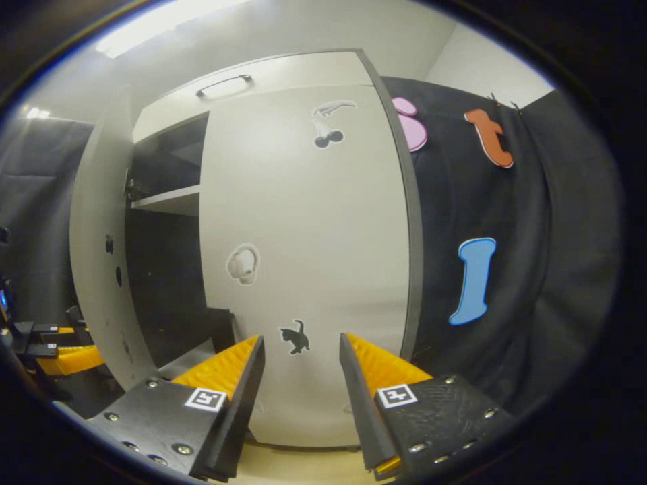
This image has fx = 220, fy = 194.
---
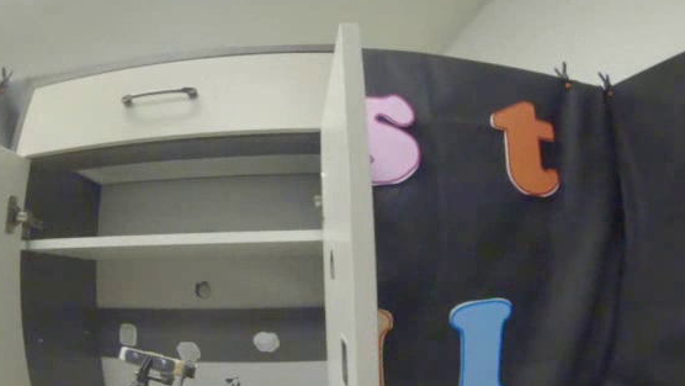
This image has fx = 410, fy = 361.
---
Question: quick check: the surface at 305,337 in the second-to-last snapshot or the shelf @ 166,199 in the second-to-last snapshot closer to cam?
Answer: The surface at 305,337 in the second-to-last snapshot.

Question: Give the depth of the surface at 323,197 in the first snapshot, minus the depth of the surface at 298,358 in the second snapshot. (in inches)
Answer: -18.2 in.

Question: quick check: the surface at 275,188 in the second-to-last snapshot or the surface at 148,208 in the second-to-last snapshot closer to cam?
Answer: The surface at 275,188 in the second-to-last snapshot.

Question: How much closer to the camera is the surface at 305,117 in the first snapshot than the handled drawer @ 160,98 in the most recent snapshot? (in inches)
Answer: 11.4 in.

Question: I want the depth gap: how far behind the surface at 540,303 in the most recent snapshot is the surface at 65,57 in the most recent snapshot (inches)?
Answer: About 33.1 in.

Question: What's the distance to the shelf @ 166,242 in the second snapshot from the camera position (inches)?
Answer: About 19.4 in.

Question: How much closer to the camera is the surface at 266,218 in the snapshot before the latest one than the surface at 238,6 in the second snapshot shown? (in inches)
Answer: 56.7 in.

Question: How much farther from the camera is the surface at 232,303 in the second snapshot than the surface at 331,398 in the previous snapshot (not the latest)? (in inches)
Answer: 18.9 in.

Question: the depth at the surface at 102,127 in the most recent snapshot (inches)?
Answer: About 19.9 in.

